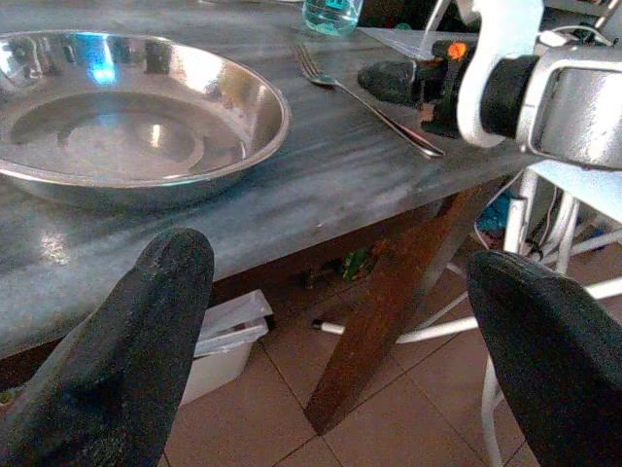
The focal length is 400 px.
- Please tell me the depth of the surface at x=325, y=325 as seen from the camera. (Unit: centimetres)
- Measured from the camera, the surface at x=325, y=325 is 93.5cm away.
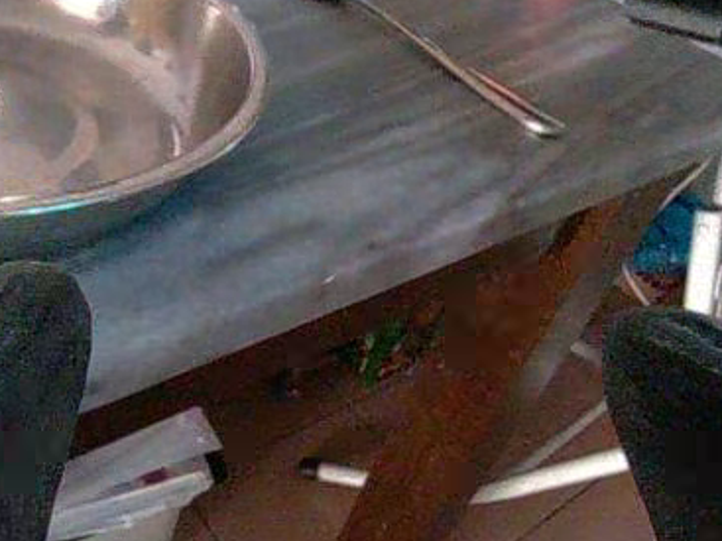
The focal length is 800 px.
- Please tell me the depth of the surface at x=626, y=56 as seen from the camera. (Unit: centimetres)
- Measured from the camera, the surface at x=626, y=56 is 38.6cm away.
